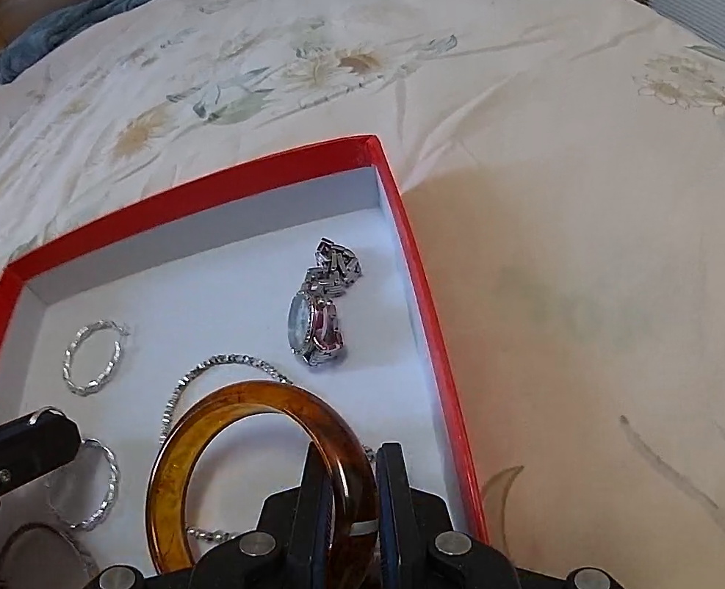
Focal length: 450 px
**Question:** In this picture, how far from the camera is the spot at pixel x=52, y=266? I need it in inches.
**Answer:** Approximately 7.8 inches

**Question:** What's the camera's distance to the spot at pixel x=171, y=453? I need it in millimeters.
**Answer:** Approximately 130 millimeters

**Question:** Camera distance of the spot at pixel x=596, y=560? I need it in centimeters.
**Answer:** Approximately 9.4 centimeters

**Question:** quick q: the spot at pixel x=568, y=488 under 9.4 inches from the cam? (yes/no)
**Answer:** Yes

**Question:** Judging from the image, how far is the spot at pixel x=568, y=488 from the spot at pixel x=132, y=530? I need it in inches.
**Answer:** Approximately 5.8 inches

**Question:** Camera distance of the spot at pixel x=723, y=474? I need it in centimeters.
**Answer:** Approximately 9.3 centimeters

